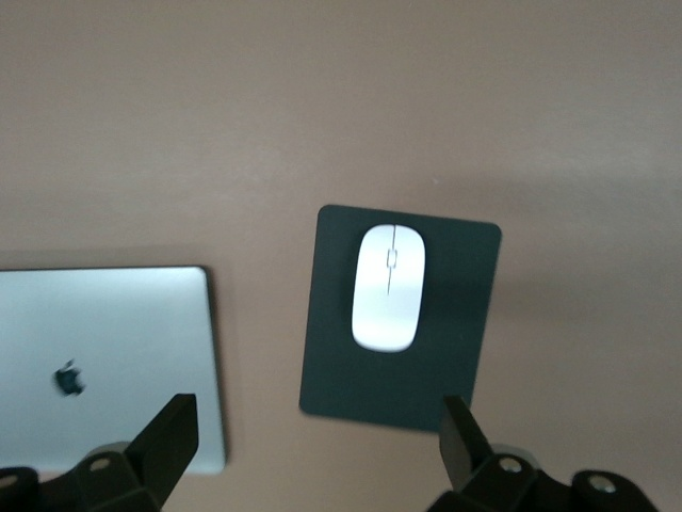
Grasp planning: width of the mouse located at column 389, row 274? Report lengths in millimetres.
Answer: 57 millimetres.
